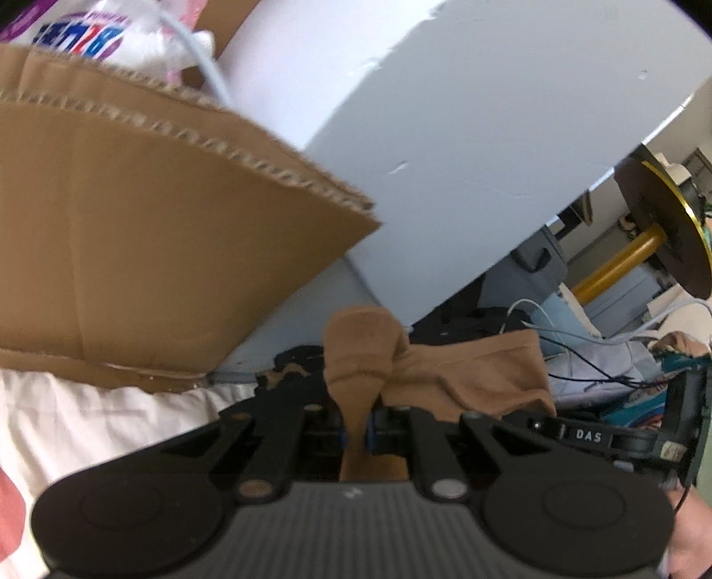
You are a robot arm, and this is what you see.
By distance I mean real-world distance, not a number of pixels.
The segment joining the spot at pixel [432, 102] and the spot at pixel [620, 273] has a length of 100 centimeters.
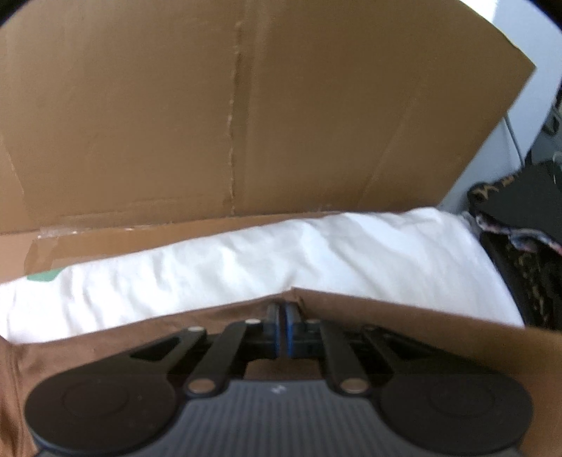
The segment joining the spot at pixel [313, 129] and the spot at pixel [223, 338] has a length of 14 centimeters.
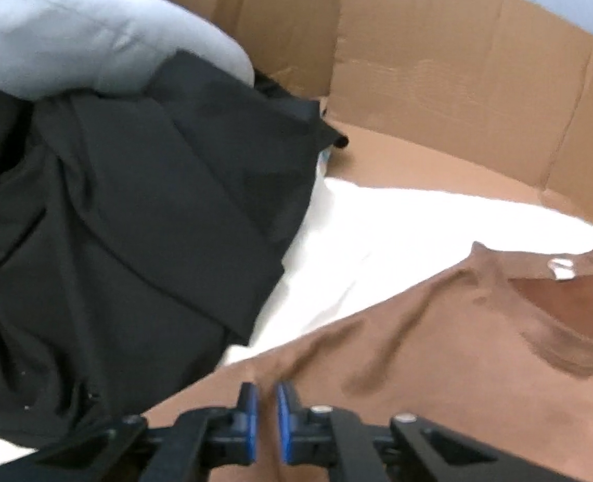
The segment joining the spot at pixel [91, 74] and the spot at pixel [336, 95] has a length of 31 centimeters.
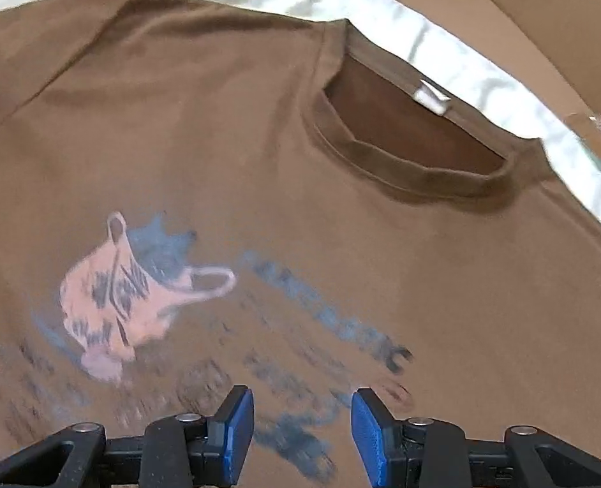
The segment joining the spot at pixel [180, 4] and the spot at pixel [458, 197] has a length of 31 centimeters.
